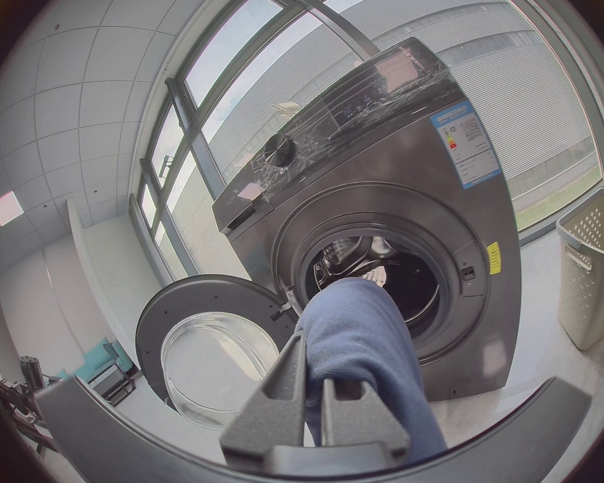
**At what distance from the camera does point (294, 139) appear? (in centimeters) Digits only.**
26.7

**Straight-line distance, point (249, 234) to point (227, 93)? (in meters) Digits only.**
1.543

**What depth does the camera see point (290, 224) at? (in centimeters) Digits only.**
34.5

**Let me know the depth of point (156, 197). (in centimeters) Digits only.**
222.7

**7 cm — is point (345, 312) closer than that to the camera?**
Nope.

